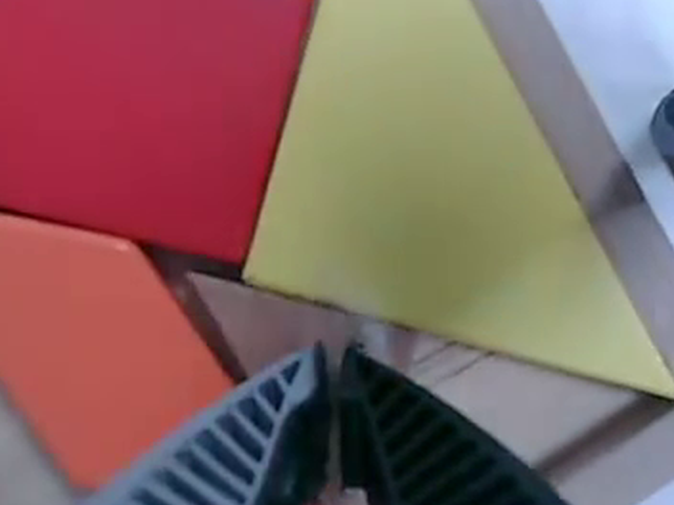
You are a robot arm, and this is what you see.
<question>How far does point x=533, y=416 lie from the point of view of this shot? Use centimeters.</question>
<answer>13.5 centimeters.</answer>
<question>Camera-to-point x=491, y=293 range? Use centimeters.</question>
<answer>12.7 centimeters.</answer>
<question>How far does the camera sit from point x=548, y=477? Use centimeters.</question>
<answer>13.3 centimeters.</answer>
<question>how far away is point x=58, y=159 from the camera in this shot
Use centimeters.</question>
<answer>12.0 centimeters.</answer>
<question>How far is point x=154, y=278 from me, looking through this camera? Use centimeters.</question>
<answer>12.4 centimeters.</answer>
